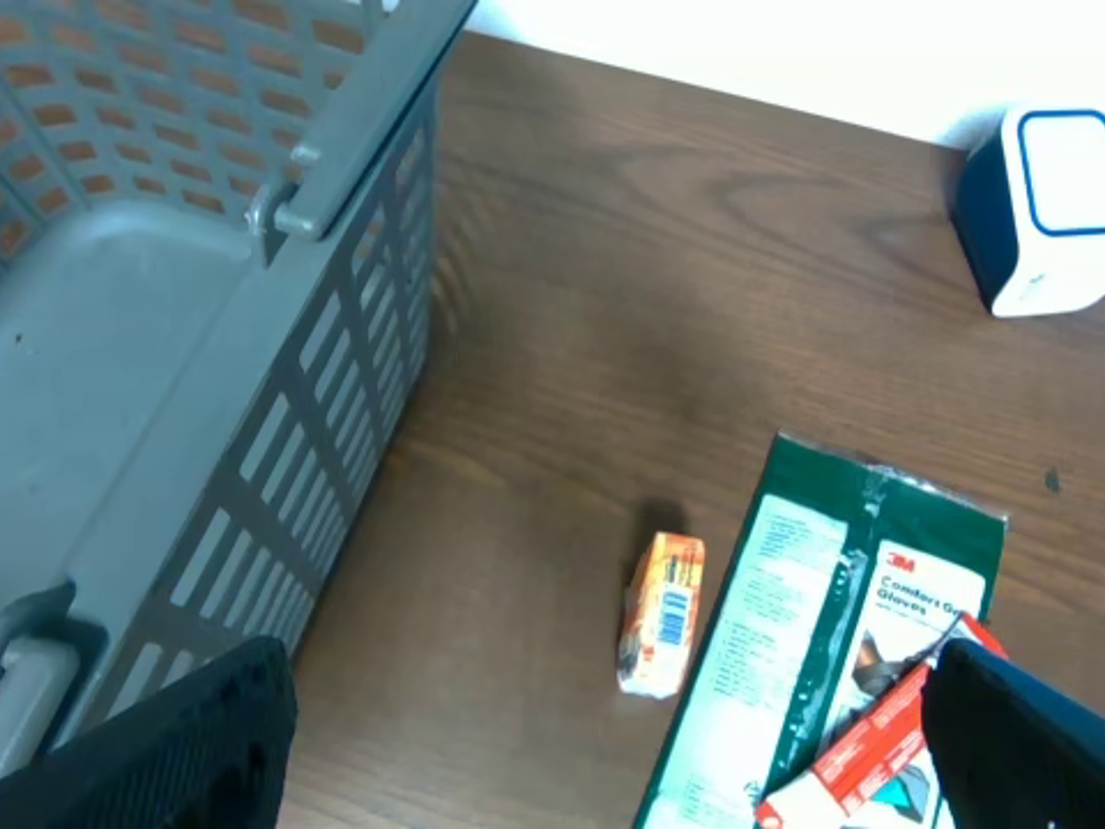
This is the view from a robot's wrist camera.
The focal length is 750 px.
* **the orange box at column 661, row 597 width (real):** 3.5 cm.
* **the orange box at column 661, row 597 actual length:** 7.7 cm.
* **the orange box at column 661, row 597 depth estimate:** 36.4 cm.
